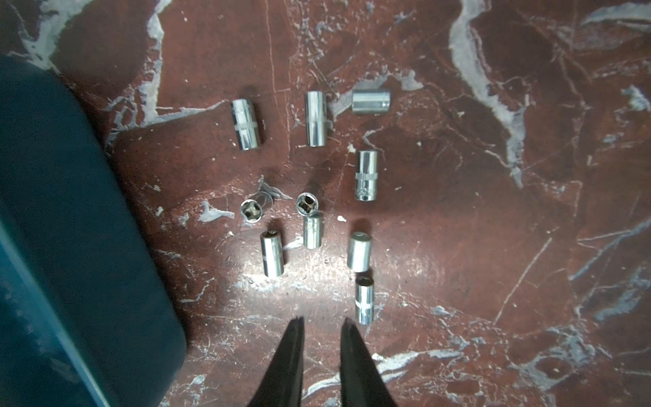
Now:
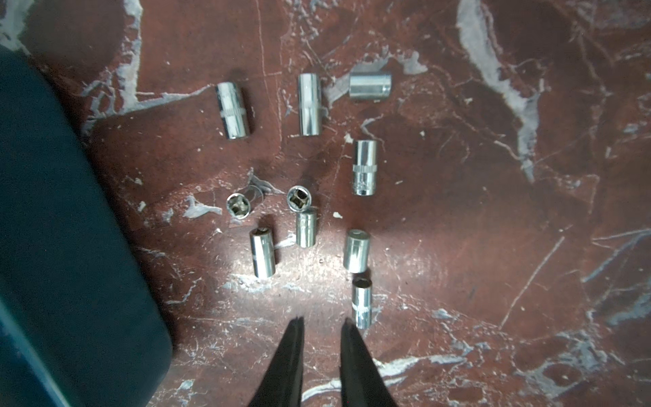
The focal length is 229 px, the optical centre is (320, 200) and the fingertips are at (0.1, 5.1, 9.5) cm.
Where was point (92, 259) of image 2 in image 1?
[117, 260]
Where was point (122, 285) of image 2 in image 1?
[141, 285]
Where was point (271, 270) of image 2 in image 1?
[279, 270]
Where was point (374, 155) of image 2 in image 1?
[375, 164]
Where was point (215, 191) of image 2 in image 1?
[228, 197]
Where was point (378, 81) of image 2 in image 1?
[378, 97]
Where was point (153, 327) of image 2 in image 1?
[168, 324]
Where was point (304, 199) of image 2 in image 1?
[311, 204]
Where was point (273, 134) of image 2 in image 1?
[282, 144]
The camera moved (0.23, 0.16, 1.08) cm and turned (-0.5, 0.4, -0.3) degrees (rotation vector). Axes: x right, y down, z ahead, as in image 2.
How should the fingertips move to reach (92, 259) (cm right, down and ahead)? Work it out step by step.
Same point in image 1: (117, 260)
Lens distortion: small
With the camera's turn undone = (117, 260) rotated by (0.5, -0.4, 0.3) degrees = (114, 257)
Parallax in x = 114 - 92 = 22 px
Pixels from centre = 114 - 320 = -206 px
Depth = (focal length × move right - pixels from centre × move ahead) / parallax = (229 × 0.23 - (-206) × 1.08) / 22 = (52.67 - (-222.48)) / 22 = 275.15 / 22 = 12.5 cm
Right of the camera ≈ -12.5 cm
Down from the camera ≈ 3.0 cm
Offset = (right, down, depth) - fingertips = (-12.5, 3.0, 12.5) - (0.1, 5.1, 9.5) = (-12.6, -2.1, 3.0) cm
Between the fingers? no
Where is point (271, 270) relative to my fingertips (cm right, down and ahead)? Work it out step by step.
Same point in image 1: (279, 270)
Lens distortion: small
With the camera's turn undone = (279, 270) rotated by (0.5, -0.4, 0.3) degrees = (277, 268)
Parallax in x = 277 - 271 = 6 px, too small to triangulate
Estimated depth ≈ 13.7 cm
Right of the camera ≈ -2.9 cm
Down from the camera ≈ 3.9 cm
Offset = (right, down, depth) - fingertips = (-2.9, 3.9, 13.7) - (0.1, 5.1, 9.5) = (-3.0, -1.2, 4.2) cm
Between the fingers? no
